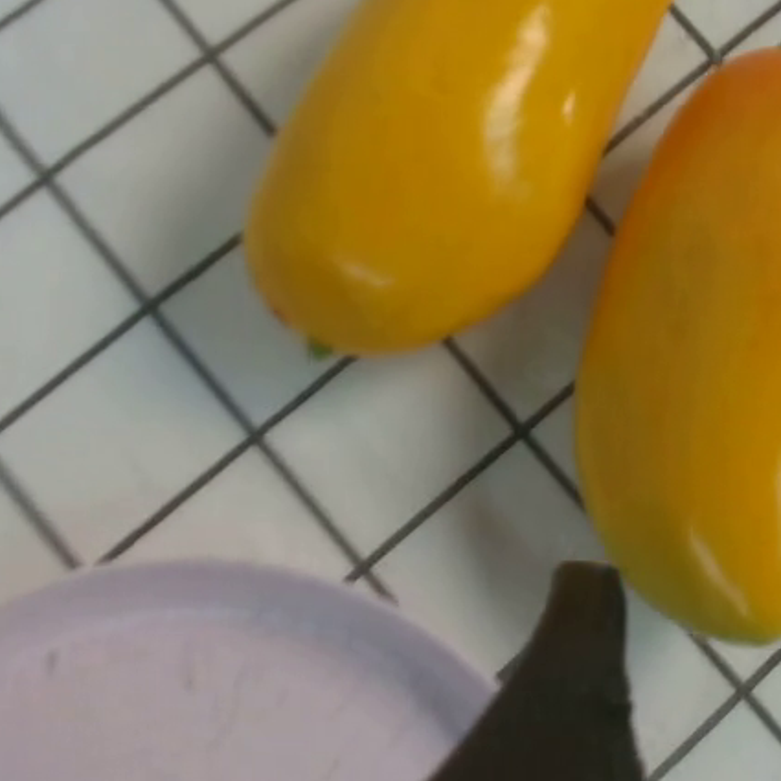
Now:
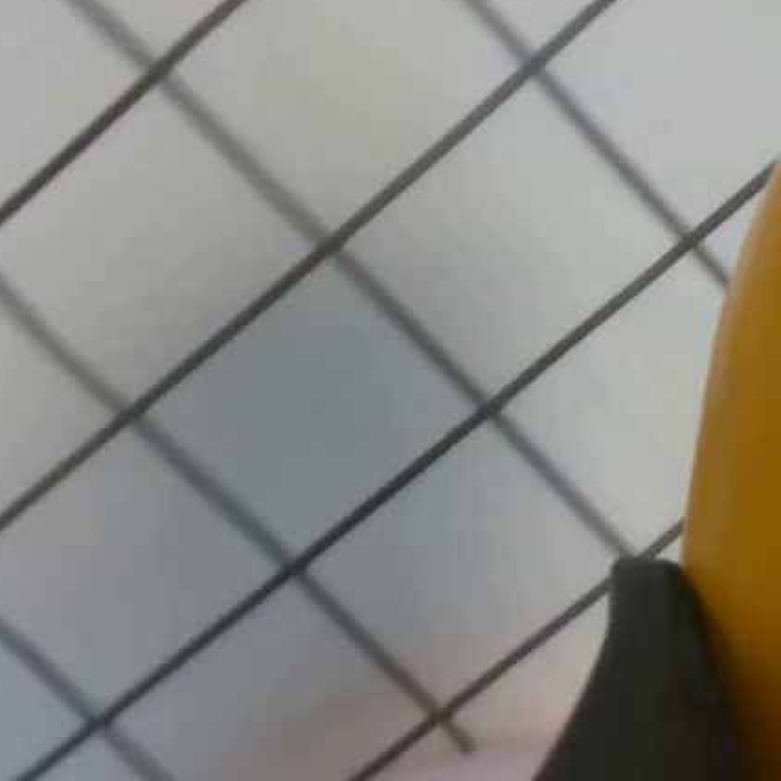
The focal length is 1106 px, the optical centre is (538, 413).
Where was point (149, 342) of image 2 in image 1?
out of view
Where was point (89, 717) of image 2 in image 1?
out of view
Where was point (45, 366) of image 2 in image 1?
out of view
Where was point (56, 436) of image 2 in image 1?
out of view
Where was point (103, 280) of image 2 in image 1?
out of view
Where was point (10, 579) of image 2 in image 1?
out of view
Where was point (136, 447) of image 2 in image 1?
out of view
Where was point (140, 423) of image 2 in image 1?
out of view
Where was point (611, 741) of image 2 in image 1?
on the gripper
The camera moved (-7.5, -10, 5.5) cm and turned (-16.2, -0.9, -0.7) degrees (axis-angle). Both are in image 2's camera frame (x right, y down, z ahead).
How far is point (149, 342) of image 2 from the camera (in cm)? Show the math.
In image 1: out of view, so can't triangulate
Depth ≈ 20.3 cm
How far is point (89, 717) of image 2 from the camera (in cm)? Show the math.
In image 1: out of view, so can't triangulate
Depth ≈ 21.5 cm
